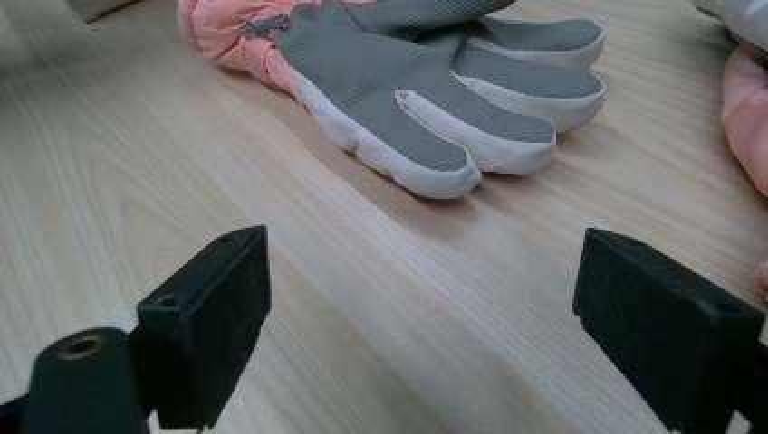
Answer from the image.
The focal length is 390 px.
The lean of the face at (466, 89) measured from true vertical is 77 degrees.
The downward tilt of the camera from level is 55 degrees.
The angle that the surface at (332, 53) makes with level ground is 15 degrees.
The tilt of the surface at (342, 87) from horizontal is 36 degrees.
